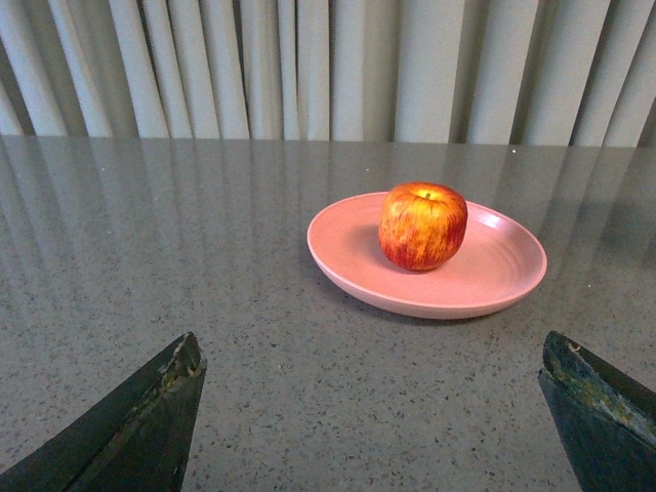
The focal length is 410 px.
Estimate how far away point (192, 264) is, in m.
0.356
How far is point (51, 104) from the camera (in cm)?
70.8
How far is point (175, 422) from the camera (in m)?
0.084
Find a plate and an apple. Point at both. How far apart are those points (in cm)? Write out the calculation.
Plate: pixel (497, 265), depth: about 34.8 cm
Apple: pixel (422, 228), depth: about 30.3 cm
Offset in the image plane: about 8.0 cm
Depth offset = 34.8 - 30.3 = 4.5 cm
Total distance = sqrt(offset in the image plane^2 + depth offset^2) = sqrt(8.0^2 + 4.5^2) = 9.2 cm
